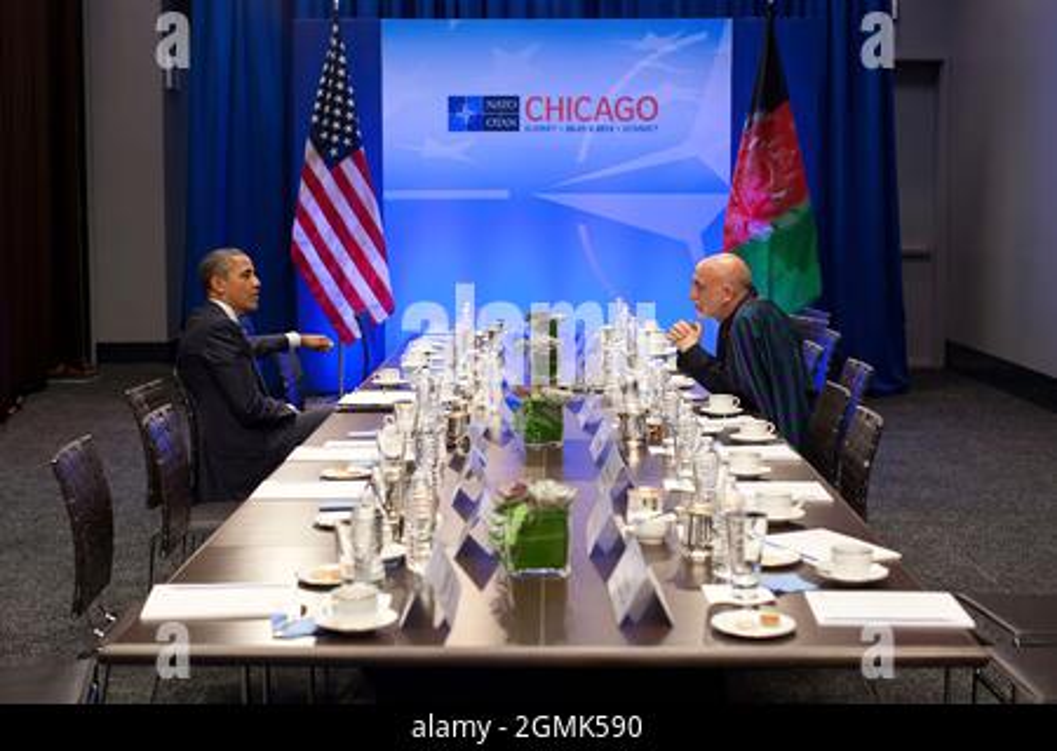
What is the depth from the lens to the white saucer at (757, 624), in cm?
273.0
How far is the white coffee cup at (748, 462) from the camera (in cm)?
418.8
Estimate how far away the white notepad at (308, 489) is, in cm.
396.7
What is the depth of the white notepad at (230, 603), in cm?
291.4
